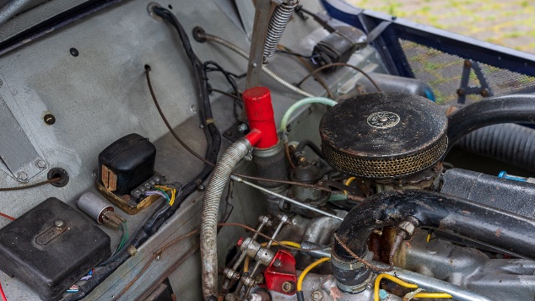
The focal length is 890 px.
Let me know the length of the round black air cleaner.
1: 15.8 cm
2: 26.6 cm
1
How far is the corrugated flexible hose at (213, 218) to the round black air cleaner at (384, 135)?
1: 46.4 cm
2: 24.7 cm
2
